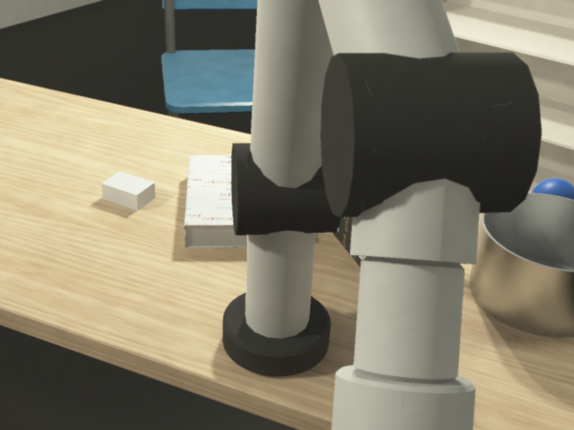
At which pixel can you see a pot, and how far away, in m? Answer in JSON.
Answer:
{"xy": [555, 245], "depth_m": 0.978}

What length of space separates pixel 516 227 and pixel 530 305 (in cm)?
15.6

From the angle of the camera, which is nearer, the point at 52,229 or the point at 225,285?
the point at 225,285

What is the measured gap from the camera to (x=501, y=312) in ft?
2.871

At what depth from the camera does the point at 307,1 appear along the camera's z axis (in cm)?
56.1

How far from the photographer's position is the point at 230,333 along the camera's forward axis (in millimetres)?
789

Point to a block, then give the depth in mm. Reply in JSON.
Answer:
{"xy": [128, 190], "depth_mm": 1043}

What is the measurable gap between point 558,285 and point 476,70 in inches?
19.70

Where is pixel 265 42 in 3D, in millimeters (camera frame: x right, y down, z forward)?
(-17, -139, 599)

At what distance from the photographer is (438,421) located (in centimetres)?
37.5

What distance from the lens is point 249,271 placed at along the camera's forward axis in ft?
2.500

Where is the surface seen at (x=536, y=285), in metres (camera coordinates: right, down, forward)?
(0.276, 0.078, 0.831)

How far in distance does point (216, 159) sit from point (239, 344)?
0.407m

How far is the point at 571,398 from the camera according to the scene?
0.781m

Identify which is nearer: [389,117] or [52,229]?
[389,117]

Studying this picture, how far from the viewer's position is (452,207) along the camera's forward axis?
385 mm

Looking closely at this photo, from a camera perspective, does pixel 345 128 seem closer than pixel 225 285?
Yes

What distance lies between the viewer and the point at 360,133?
36.8cm

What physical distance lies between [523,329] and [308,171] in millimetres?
359
